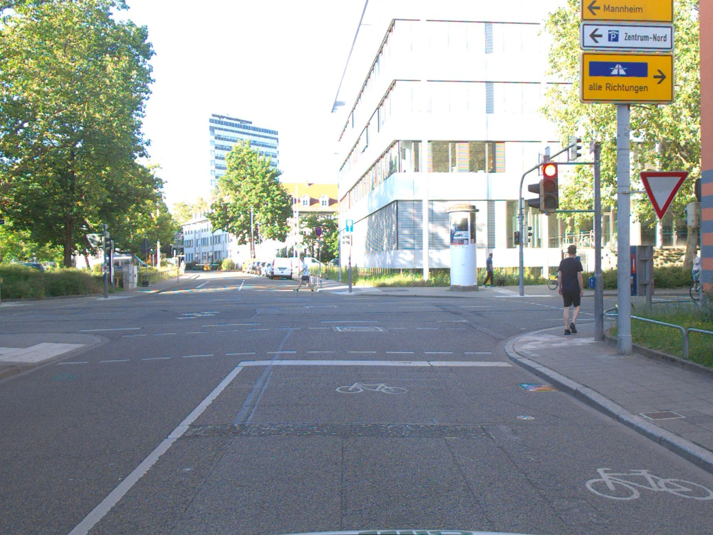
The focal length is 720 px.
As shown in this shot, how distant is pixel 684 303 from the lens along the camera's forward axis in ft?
50.6

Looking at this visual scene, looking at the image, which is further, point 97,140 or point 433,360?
point 97,140

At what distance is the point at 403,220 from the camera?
155 feet

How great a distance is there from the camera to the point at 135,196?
4446 cm

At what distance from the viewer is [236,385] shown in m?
9.29

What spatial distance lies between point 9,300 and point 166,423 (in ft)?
97.0

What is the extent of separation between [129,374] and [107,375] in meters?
0.31

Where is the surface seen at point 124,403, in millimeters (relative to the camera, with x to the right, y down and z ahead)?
(-2678, 1501, 8404)

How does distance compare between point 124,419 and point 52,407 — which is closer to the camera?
point 124,419

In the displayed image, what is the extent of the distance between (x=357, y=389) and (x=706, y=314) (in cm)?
616

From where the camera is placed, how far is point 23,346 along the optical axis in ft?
48.1

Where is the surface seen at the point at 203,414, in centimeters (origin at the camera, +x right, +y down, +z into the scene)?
(-158, 146, 753)

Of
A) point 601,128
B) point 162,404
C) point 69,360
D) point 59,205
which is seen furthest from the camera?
point 59,205

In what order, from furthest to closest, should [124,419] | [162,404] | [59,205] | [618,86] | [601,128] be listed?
[59,205]
[601,128]
[618,86]
[162,404]
[124,419]

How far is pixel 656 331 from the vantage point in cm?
1185

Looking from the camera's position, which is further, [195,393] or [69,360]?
[69,360]

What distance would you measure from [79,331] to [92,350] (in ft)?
13.3

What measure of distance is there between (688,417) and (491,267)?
31809mm

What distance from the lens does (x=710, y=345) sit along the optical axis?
10.00 m

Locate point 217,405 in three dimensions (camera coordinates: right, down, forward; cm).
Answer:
(-152, 145, 796)

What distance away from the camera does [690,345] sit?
10.4 m

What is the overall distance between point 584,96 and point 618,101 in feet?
2.30

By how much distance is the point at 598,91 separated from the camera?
11.0 meters
